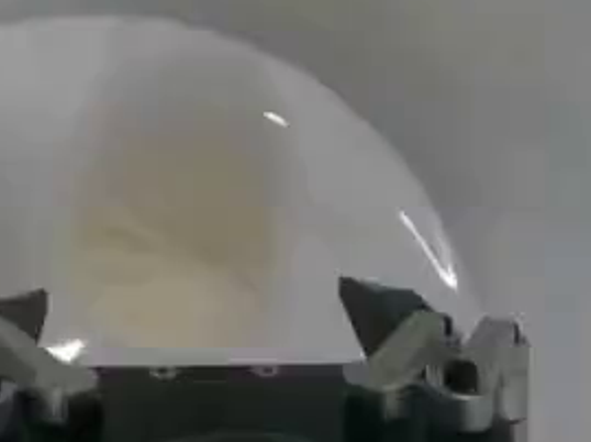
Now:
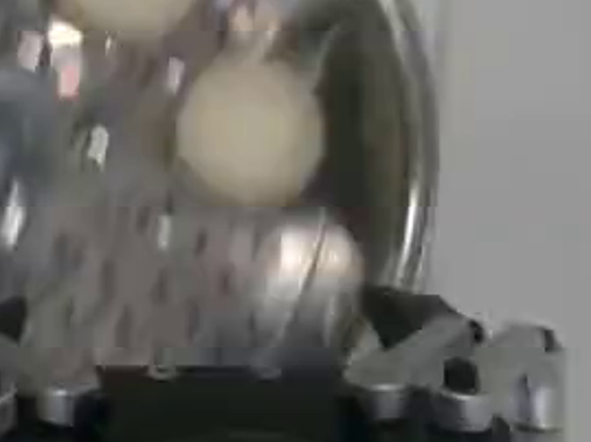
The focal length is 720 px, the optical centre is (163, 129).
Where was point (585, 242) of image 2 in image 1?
out of view
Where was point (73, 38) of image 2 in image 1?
out of view
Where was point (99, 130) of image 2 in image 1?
out of view
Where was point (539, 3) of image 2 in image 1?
out of view
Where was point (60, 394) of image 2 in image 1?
on the gripper
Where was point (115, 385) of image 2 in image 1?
on the gripper
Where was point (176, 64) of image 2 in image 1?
out of view
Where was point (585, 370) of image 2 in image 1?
out of view
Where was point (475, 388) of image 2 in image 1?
on the gripper
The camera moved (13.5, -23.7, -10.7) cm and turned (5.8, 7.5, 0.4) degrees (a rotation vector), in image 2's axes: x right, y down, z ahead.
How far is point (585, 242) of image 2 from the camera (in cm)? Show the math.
Same point in image 1: out of view, so can't triangulate
Estimated depth ≈ 46.8 cm
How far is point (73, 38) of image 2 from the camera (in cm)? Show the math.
Same point in image 1: out of view, so can't triangulate
Estimated depth ≈ 33.6 cm
